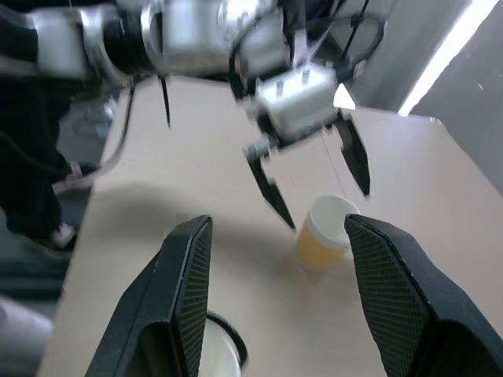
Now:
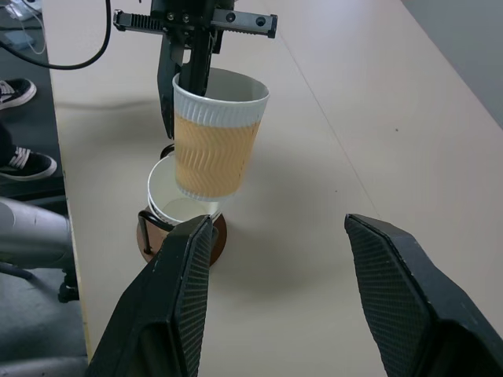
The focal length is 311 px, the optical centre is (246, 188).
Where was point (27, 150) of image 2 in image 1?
[69, 226]
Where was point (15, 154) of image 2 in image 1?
[57, 228]
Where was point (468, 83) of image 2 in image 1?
out of view
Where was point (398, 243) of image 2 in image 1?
on the gripper
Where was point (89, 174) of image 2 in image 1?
[94, 303]
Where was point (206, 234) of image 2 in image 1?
on the gripper
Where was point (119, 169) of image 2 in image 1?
hidden
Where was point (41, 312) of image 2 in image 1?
out of view
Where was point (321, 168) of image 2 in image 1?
[369, 347]
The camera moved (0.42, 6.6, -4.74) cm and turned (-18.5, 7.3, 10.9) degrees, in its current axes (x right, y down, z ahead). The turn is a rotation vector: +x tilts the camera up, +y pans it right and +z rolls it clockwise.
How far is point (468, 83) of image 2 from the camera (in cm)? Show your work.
In image 1: out of view, so can't triangulate
Depth by eye ≈ 65.6 cm
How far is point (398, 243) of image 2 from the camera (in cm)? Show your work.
In image 1: it moves with the camera, so can't triangulate
Depth by eye ≈ 7.5 cm
